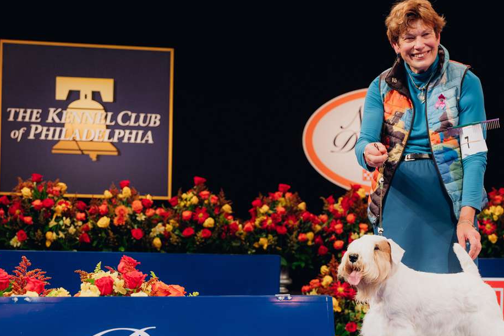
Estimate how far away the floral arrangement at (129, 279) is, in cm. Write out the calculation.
Endpoints: (75, 295), (198, 294)
Real size ≈ 37.6 cm
Size in pixels = √((198 - 75)² + (295 - 294)²) = 123 px
Focal length ≈ 800 px
Distance = focal length × real size / size in pixels = 800 × 37.6 / 123 = 244.6 cm
